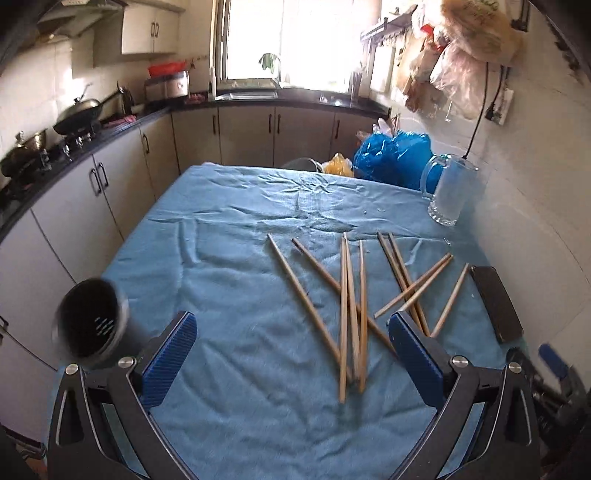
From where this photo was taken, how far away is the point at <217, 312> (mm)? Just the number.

247

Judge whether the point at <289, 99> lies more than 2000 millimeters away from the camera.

no

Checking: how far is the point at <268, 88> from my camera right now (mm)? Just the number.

1546

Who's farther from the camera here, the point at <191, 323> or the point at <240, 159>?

point at <240, 159>

